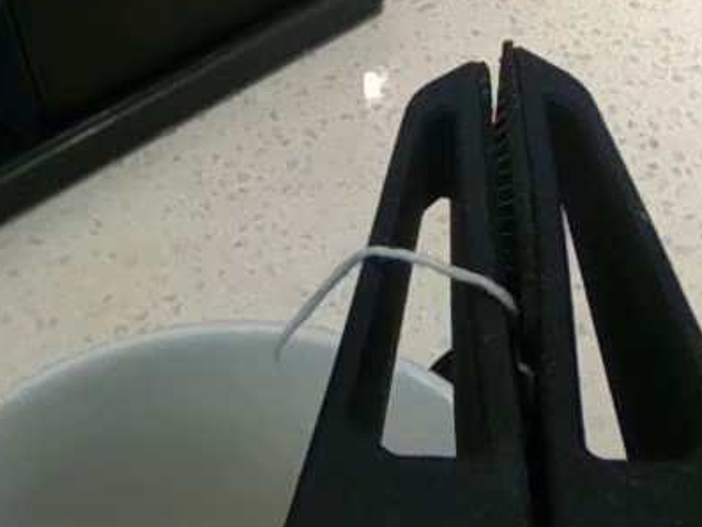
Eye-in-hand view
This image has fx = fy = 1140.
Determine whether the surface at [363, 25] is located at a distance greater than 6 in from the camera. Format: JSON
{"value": true}

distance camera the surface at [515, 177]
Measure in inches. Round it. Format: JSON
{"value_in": 4}

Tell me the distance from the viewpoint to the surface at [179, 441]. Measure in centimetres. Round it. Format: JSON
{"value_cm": 17}

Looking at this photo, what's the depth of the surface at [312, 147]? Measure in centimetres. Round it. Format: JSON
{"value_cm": 33}

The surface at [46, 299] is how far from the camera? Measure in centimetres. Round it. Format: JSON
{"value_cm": 30}

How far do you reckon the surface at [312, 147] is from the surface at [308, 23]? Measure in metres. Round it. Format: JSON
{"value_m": 0.05}

